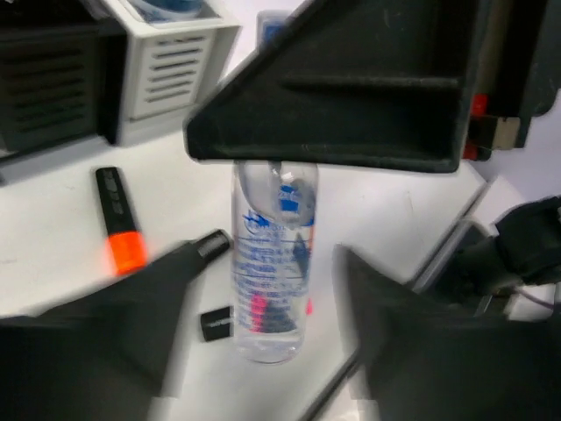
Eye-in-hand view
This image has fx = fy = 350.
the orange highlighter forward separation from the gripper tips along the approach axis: 7.9 cm.
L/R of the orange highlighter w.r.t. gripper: Left.
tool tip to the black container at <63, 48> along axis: 14.7 cm.
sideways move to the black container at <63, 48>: 14.1 cm to the left.
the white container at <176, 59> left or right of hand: Left.
